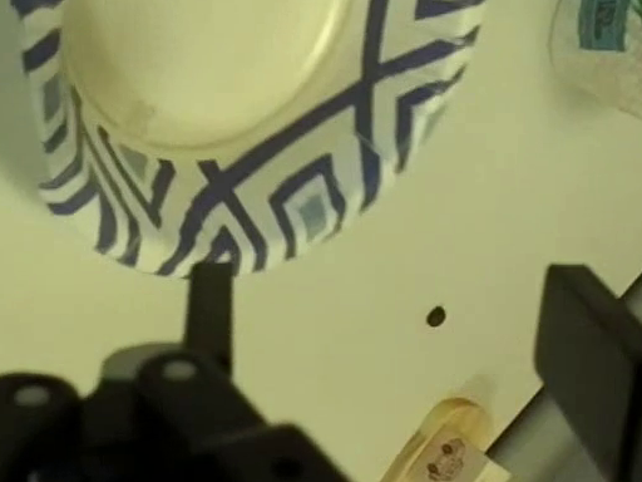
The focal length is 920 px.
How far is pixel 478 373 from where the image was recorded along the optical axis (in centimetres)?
47.8

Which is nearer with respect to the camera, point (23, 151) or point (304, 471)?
point (304, 471)

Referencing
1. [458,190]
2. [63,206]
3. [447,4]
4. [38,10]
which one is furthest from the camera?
[458,190]

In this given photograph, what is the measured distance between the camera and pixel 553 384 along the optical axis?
171mm

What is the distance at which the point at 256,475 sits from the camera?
0.10 metres

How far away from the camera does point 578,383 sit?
0.519 feet

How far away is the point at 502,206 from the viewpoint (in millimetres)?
415

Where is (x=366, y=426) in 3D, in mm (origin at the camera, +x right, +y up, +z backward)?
(20, -85, -429)

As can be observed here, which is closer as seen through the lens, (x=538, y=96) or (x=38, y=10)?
(x=38, y=10)

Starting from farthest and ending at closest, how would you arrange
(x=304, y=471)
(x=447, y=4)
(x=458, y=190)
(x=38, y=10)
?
(x=458, y=190) > (x=447, y=4) > (x=38, y=10) > (x=304, y=471)

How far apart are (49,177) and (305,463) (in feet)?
0.49

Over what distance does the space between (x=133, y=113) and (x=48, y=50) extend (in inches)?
1.85

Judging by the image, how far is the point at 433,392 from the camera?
0.46m

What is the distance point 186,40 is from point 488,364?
10.98 inches

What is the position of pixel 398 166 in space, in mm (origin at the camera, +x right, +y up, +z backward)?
(24, 23, -293)

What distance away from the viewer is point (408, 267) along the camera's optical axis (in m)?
0.39

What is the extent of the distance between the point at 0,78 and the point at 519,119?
0.761ft

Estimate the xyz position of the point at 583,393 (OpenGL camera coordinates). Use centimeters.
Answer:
(4.3, -2.5, -15.7)

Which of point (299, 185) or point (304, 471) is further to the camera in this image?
point (299, 185)

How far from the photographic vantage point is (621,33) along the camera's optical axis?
13.93 inches

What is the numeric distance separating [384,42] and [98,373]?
0.461 feet

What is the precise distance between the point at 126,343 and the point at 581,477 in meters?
0.38

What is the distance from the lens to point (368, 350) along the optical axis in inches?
15.69
